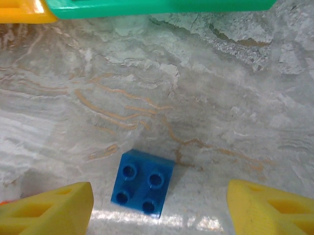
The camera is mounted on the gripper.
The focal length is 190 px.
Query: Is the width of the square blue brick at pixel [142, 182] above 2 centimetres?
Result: yes
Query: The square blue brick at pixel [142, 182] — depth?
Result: approx. 11.3 centimetres
